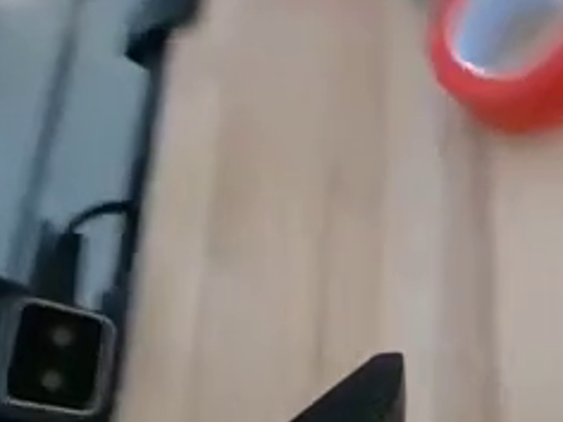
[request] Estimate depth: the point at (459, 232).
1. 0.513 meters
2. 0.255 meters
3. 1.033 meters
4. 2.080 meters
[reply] 2.
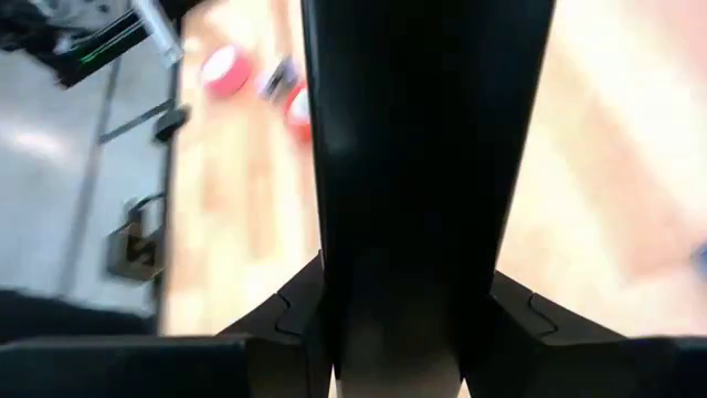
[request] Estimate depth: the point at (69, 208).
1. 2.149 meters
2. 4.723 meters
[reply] 1.
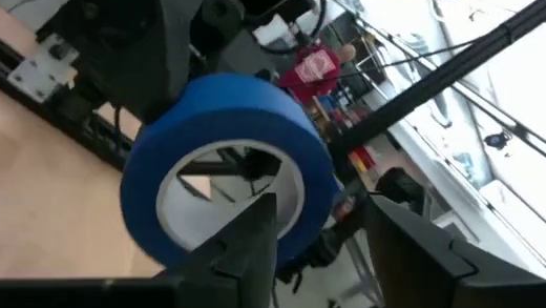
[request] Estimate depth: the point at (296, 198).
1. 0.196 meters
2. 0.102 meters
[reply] 2.
